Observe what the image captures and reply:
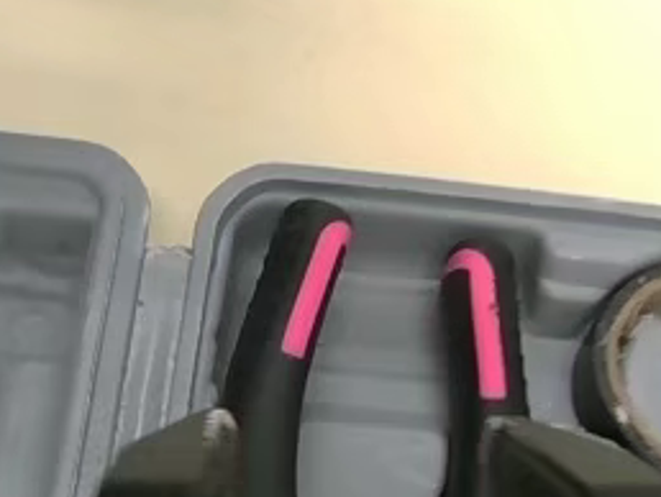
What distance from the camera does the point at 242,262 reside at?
0.18 m

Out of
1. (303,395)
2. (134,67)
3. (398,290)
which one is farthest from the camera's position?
(134,67)

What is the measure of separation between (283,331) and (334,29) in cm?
8.5

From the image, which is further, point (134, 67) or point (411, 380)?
point (134, 67)

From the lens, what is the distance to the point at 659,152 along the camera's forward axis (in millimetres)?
213

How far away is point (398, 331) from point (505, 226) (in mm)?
26

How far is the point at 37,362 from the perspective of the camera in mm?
171

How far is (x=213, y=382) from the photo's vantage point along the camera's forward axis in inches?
6.40

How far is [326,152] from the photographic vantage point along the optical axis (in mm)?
206

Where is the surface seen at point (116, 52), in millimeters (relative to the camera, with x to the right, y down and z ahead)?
(-45, -41, 215)

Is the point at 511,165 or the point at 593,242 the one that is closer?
the point at 593,242

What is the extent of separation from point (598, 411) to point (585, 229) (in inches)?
1.27

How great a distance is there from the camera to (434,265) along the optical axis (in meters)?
0.18

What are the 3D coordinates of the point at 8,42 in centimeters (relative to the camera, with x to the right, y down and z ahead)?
(-6.8, -4.3, 21.4)

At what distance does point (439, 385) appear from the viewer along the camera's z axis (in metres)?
0.18

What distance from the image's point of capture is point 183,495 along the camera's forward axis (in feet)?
0.25

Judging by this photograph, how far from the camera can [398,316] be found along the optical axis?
0.599 ft

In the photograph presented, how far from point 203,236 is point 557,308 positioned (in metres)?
0.06

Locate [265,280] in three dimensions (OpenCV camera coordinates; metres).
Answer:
(-0.011, 0.006, 0.171)

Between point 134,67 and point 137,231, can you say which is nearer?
point 137,231

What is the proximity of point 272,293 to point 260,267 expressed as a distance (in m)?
0.01

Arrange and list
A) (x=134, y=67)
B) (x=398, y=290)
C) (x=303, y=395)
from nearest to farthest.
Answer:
(x=303, y=395) < (x=398, y=290) < (x=134, y=67)
